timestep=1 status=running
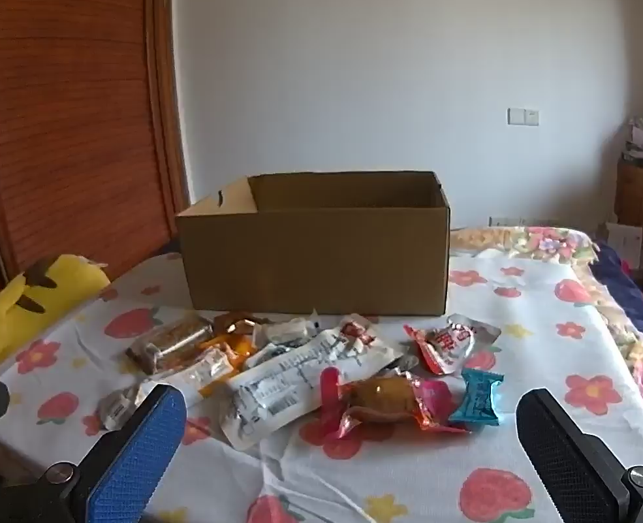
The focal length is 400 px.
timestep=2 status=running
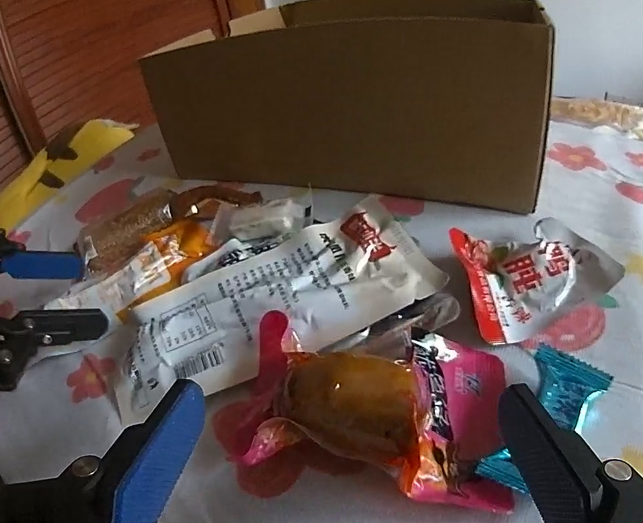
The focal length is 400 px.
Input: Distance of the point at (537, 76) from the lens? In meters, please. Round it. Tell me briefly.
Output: Maybe 0.17 m.
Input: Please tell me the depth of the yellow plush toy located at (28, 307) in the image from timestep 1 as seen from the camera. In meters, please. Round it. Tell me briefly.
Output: Roughly 0.64 m.
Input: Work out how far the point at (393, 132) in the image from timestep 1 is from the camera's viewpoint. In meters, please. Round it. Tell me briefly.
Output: Maybe 1.99 m.
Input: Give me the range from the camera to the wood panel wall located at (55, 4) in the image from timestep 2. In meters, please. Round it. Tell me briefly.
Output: Approximately 0.58 m.
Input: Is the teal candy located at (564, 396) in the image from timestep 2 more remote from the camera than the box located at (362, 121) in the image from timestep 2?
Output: no
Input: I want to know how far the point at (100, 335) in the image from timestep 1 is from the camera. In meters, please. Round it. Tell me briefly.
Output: It's roughly 0.43 m from the lens.
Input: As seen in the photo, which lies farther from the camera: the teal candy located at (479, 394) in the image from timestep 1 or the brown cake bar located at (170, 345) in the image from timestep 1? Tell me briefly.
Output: The brown cake bar is deeper.
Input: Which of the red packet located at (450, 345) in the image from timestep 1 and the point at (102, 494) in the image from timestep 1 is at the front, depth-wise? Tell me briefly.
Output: The closer one is the point at (102, 494) in the image from timestep 1.
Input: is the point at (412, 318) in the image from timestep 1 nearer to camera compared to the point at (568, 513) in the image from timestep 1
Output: no
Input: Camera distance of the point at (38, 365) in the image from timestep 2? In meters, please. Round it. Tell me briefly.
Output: 0.20 m.
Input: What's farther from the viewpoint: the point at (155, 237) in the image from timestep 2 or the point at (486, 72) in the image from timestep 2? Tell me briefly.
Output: I think the point at (155, 237) in the image from timestep 2.
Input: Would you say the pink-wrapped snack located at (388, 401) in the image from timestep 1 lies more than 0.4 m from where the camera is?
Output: no
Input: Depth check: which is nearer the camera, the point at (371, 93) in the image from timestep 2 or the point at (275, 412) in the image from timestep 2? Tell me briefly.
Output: The point at (275, 412) in the image from timestep 2 is closest.
